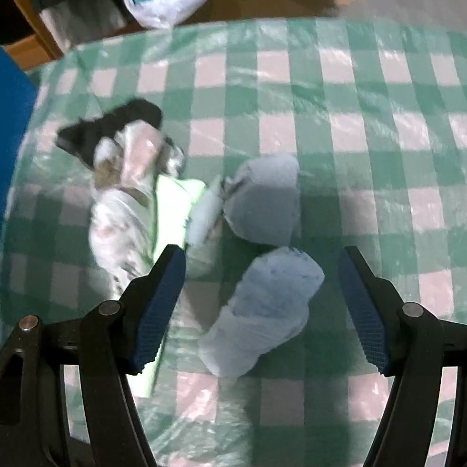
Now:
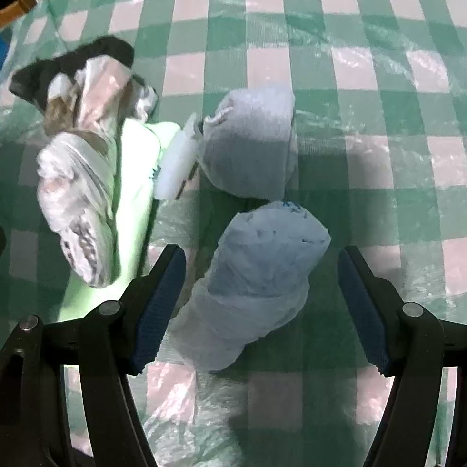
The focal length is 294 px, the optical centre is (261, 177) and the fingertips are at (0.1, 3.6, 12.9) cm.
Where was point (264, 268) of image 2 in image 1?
[275, 297]
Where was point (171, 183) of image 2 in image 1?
[200, 231]
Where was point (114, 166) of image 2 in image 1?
[152, 215]
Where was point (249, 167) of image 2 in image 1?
[263, 220]
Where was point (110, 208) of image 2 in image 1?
[149, 249]
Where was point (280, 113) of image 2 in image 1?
[287, 177]
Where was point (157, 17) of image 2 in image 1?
[181, 82]
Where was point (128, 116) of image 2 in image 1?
[160, 173]
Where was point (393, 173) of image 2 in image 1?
[378, 221]
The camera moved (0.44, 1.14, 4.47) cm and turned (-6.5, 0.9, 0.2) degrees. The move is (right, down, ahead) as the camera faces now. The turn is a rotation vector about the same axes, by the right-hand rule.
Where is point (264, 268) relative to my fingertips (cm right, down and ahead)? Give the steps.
Same point in image 1: (275, 297)
Lens distortion: small
With the camera's turn undone = (275, 297) rotated by (6.5, -0.9, -0.2) degrees = (270, 260)
Disparity in y = 260 − 268 = -8 px, too small to triangulate
Depth ≈ 10.4 cm
Right of the camera = (x − centre x) × depth ÷ focal length = (264 − 261) × 10.4 ÷ 294 = 0.1 cm
Down from the camera = (y − centre y) × depth ÷ focal length = (268 − 177) × 10.4 ÷ 294 = 3.2 cm
Offset = (right, down, depth) − fingertips = (0.1, 3.2, 10.4) − (0.1, 3.6, 12.9) = (0.0, -0.4, -2.5) cm
If I closed now, would that point be between the fingertips? yes
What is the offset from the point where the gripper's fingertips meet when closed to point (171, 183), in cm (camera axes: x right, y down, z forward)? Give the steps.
Same point in image 1: (200, 231)
Lens distortion: small
With the camera's turn undone = (200, 231) rotated by (6.5, -0.9, -0.2) degrees = (196, 197)
Disparity in x = 196 − 171 = 25 px
Pixels from centre = 196 − 261 = -65 px
Depth = (focal length × move right − pixels from centre × move ahead) ÷ disparity = (294 × 0.44 − (-65) × 4.47) ÷ 25 = (129.36 − (-290.55)) ÷ 25 = 419.91 ÷ 25 = 16.8 cm
Right of the camera ≈ -5.3 cm
Down from the camera ≈ 0.4 cm
Offset = (right, down, depth) − fingertips = (-5.3, 0.4, 16.8) − (0.1, 3.6, 12.9) = (-5.4, -3.2, 3.9) cm
If I closed now, would that point be between the fingertips? no
